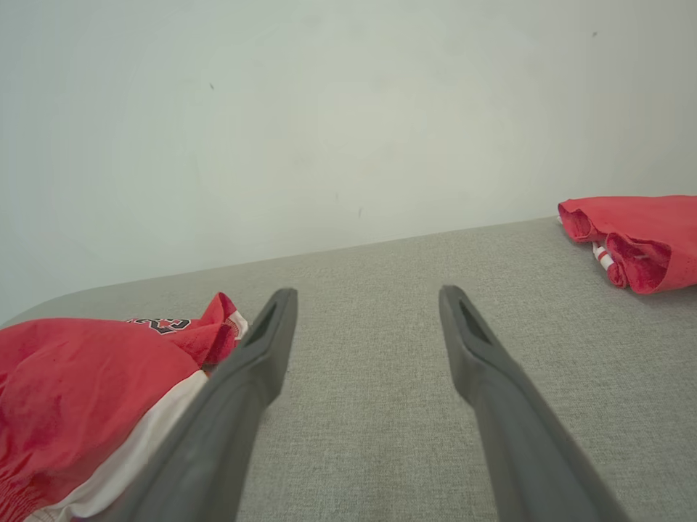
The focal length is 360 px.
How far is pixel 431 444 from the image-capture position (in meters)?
0.189

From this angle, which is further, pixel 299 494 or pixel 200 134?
pixel 200 134

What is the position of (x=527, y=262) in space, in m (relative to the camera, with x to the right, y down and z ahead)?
(0.175, 0.000, 0.335)

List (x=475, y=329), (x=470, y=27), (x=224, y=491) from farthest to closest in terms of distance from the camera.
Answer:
1. (x=470, y=27)
2. (x=475, y=329)
3. (x=224, y=491)

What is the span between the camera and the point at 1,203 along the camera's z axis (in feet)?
2.563

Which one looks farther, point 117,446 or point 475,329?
point 117,446

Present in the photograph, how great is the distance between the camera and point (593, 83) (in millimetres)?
508

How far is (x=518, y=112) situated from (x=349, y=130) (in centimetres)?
26.5

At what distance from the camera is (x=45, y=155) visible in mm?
720

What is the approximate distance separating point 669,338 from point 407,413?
0.595ft

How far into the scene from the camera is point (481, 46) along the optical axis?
521 millimetres

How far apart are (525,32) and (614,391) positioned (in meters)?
0.521

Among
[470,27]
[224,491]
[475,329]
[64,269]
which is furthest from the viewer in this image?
[64,269]

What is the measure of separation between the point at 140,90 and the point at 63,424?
60.0cm

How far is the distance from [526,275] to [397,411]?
0.186 meters

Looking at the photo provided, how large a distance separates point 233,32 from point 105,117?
0.918 ft

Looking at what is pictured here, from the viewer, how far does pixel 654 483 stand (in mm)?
142

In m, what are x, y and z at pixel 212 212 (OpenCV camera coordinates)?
(-0.251, -0.091, 0.703)

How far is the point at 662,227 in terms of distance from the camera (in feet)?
0.897

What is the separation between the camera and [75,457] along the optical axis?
0.197m

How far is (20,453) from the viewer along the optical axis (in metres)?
0.202

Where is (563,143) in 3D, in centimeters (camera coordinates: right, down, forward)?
(33.9, -18.6, 54.5)

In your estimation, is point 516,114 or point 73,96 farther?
point 73,96
